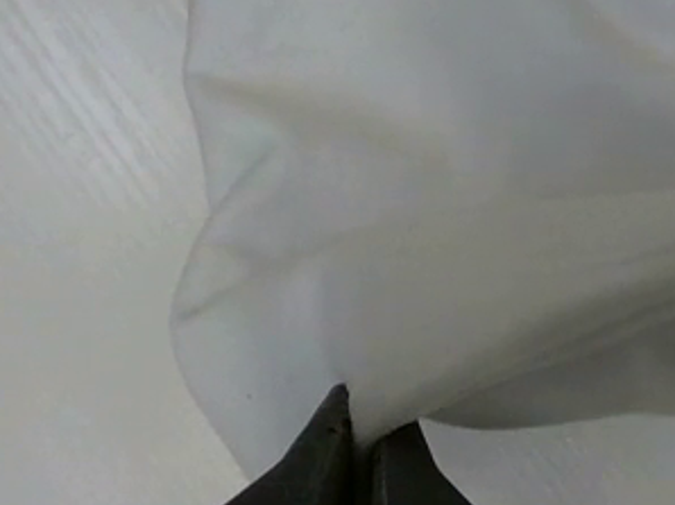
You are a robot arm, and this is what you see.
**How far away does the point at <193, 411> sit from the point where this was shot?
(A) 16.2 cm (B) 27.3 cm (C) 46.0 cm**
B

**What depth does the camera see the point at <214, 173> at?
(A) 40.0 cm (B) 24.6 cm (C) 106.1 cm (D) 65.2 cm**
B

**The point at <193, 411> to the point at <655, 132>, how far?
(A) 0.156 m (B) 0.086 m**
A

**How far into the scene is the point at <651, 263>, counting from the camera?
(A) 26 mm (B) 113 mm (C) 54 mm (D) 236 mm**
D

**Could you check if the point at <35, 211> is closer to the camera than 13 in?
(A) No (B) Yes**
B

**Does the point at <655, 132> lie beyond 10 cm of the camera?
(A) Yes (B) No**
A

